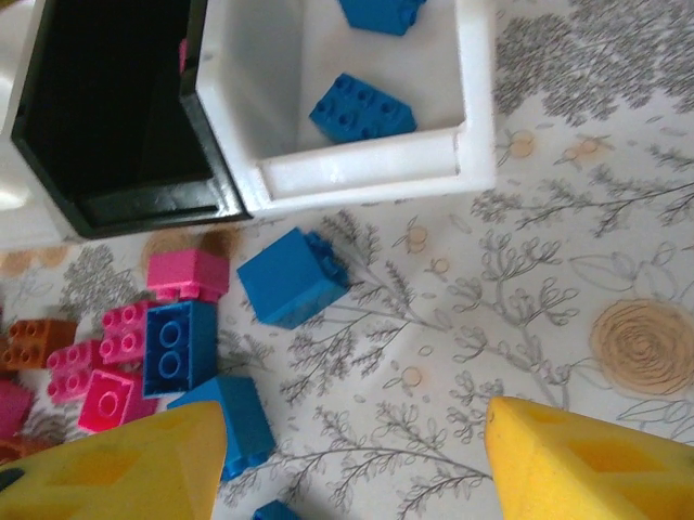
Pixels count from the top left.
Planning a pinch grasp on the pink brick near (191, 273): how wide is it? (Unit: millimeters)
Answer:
26mm
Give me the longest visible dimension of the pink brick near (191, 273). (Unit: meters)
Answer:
0.043m
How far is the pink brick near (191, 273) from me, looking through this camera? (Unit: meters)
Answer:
0.219m
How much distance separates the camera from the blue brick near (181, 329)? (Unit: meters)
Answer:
0.225m
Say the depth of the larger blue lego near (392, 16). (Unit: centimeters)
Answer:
23.4cm
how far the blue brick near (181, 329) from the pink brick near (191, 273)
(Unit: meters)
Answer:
0.032m
